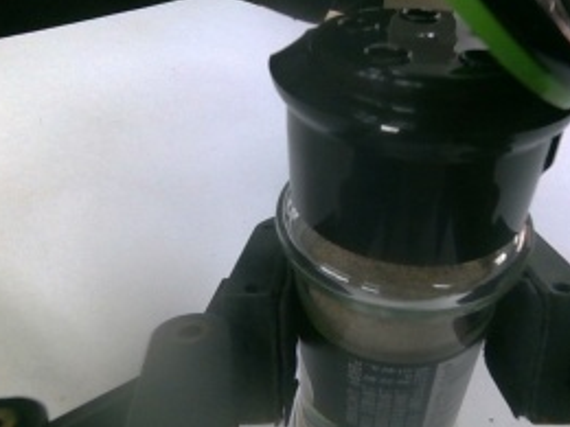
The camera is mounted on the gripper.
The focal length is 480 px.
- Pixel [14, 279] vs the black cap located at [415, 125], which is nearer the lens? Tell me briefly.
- The black cap located at [415, 125], it seems.
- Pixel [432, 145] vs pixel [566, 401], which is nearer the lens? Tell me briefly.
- Pixel [432, 145], it seems.
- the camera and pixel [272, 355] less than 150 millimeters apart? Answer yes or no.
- yes
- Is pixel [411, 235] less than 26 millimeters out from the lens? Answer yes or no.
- no
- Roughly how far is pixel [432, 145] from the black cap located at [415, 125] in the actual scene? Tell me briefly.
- Roughly 3 millimeters.
